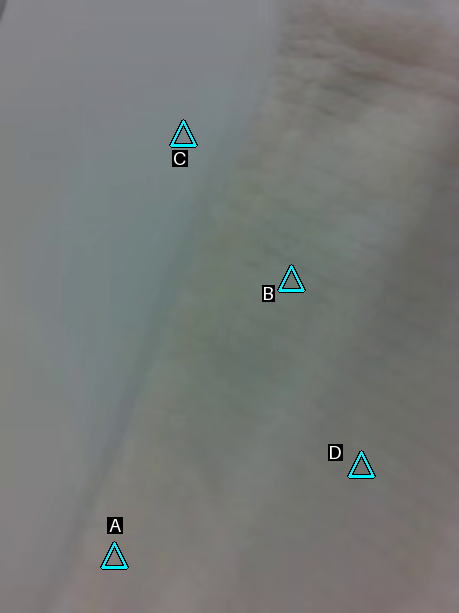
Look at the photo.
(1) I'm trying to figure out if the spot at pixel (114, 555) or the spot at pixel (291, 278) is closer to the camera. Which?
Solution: the spot at pixel (291, 278)
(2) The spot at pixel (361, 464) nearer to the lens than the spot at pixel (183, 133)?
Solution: yes
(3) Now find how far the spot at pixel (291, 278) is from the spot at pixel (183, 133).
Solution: about 7.6 cm
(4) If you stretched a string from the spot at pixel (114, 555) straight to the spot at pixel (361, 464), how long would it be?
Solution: about 12.6 cm
